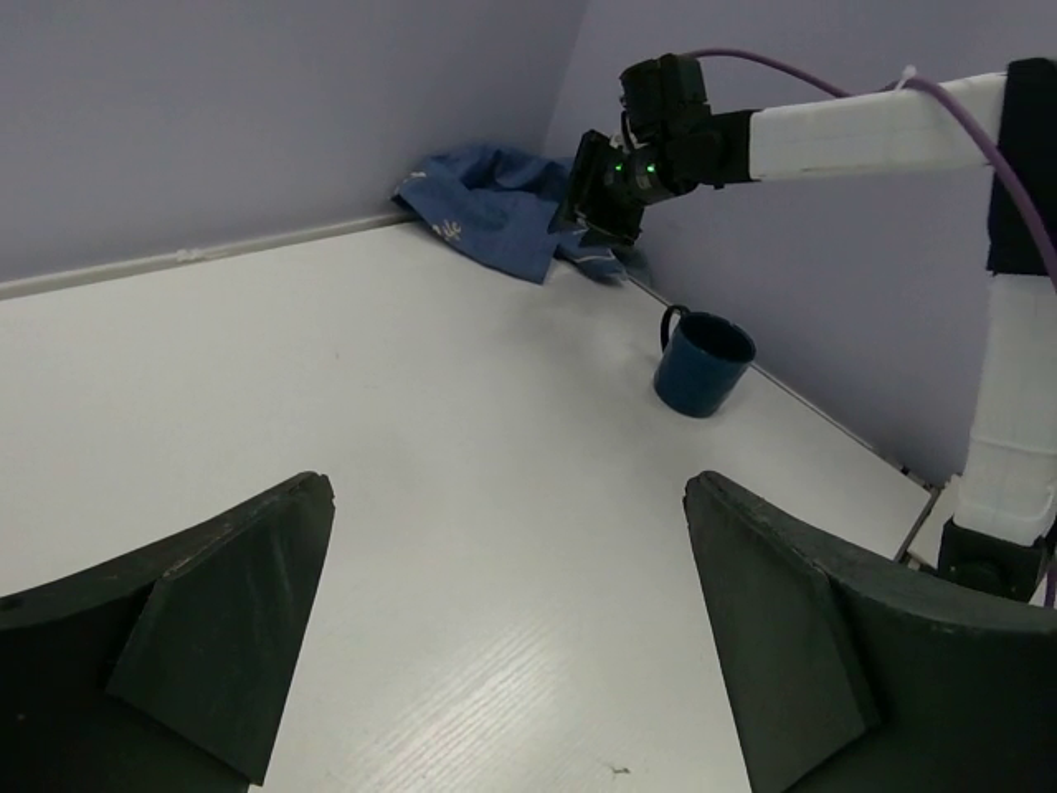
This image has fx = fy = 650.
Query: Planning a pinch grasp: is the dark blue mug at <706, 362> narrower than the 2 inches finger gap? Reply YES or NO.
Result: NO
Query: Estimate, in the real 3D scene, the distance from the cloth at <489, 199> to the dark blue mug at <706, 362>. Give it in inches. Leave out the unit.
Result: 15.8
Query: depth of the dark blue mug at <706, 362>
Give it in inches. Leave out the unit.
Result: 26.5
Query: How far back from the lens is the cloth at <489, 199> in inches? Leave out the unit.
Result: 35.0
